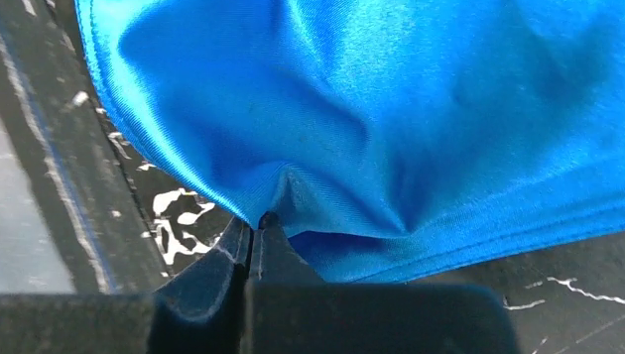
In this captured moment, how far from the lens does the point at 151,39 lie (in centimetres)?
15.1

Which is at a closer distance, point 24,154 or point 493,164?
point 493,164

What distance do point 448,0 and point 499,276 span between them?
0.093 meters

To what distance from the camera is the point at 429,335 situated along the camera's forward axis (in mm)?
32

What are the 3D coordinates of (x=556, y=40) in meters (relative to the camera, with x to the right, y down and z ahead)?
(0.067, -0.038, 0.124)

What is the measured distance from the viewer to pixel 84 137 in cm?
26.5

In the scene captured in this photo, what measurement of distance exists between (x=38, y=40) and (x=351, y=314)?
31.3 centimetres

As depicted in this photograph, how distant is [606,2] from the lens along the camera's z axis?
11.5cm

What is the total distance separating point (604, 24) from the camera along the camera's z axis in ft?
0.383

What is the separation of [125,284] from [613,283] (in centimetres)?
26.6

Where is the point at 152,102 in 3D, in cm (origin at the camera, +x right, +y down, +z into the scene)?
(-5.6, -2.6, 14.4)

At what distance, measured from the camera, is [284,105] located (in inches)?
6.06

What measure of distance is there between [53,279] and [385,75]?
331 mm

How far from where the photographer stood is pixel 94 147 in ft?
0.857

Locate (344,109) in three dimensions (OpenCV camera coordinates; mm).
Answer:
(11, -24, 152)

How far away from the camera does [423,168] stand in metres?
0.150

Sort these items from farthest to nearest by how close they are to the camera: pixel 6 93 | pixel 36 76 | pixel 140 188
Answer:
pixel 6 93 > pixel 36 76 > pixel 140 188

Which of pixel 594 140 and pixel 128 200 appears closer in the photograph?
pixel 594 140

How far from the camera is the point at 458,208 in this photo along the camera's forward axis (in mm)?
147

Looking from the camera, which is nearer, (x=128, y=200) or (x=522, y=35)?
(x=522, y=35)

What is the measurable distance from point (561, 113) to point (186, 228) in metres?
0.183

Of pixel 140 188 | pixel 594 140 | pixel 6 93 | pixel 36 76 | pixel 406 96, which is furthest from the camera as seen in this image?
pixel 6 93

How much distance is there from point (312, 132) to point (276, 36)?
38mm
